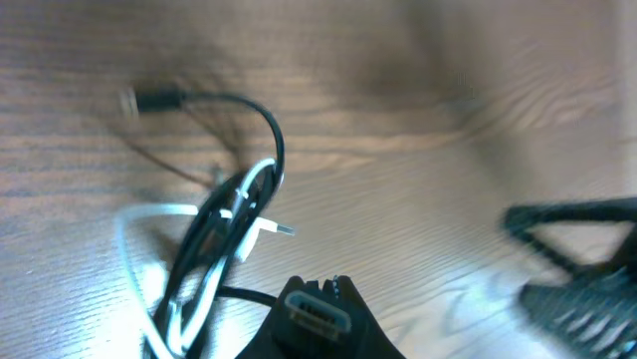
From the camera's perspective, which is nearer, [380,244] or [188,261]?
[188,261]

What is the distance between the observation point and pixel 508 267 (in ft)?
1.47

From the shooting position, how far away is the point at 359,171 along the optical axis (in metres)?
0.31

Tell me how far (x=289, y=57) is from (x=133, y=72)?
11.9 cm

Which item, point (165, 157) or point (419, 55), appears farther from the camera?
point (419, 55)

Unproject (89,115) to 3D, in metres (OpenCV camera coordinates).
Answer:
(-0.148, -0.041, 0.204)

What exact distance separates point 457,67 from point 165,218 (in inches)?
13.95

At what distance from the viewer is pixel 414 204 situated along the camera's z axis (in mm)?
353

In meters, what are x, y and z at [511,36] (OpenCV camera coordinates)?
(0.263, -0.198, 0.443)

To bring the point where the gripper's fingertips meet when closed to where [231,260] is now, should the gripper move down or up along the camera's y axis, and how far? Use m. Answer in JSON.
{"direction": "down", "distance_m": 0.028}

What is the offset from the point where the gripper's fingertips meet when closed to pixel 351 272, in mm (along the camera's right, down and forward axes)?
(31, 55, 216)

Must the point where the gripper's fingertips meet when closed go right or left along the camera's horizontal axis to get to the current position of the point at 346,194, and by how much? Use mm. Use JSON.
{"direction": "right", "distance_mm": 25}

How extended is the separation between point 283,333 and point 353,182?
25.3 cm

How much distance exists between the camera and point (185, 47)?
0.761 ft

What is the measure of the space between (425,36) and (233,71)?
22.6 centimetres

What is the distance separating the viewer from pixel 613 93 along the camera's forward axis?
0.63 m

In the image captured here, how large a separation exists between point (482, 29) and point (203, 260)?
42.3 cm

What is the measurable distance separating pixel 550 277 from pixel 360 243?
0.39m

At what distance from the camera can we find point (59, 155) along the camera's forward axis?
0.20 meters

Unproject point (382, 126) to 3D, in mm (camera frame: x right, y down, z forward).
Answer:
(62, -54, 328)

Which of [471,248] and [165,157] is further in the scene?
[471,248]

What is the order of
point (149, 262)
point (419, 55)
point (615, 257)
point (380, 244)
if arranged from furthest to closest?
1. point (419, 55)
2. point (380, 244)
3. point (149, 262)
4. point (615, 257)

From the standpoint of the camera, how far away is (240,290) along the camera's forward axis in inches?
10.08

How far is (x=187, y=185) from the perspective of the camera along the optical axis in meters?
0.23

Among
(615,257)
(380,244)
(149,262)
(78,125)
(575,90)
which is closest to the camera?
(615,257)

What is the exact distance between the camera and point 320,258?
294 mm

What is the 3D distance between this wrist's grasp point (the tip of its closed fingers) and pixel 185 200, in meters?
0.17
